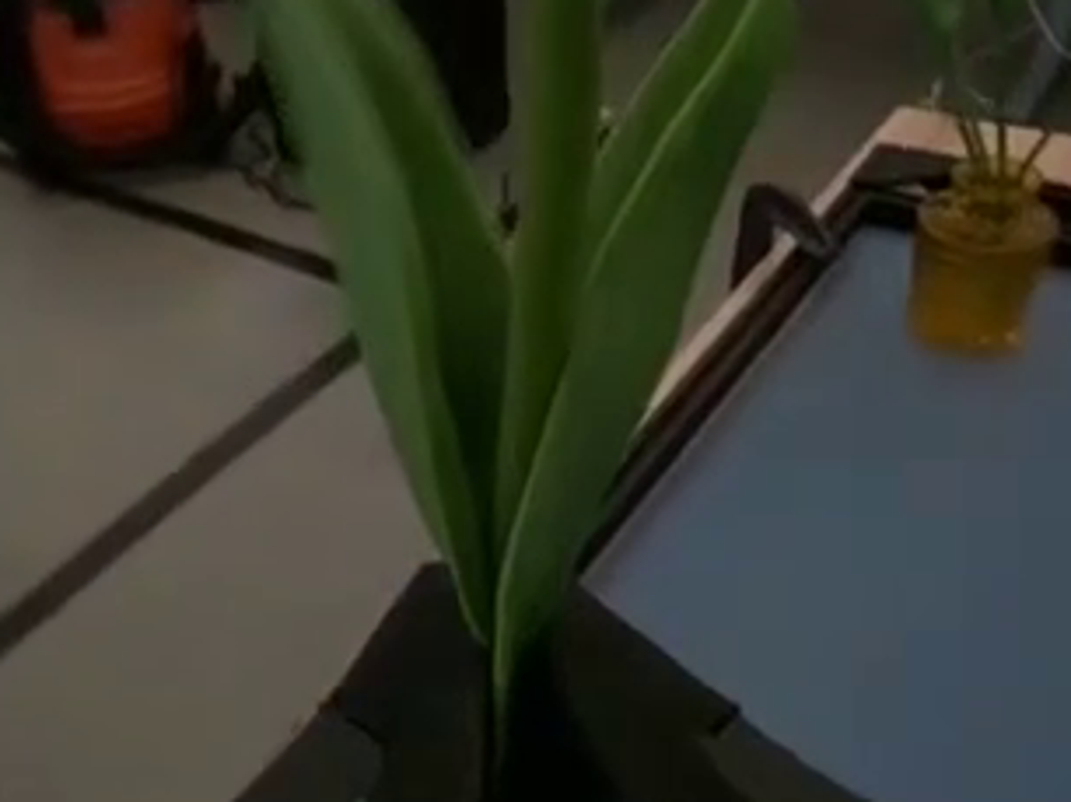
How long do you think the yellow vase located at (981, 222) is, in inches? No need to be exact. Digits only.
4
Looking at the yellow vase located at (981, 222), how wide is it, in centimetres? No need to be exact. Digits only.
7
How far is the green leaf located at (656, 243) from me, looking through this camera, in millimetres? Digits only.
95
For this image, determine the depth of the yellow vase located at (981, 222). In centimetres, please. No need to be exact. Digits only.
62
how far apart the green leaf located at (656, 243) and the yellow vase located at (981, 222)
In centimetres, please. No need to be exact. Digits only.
61
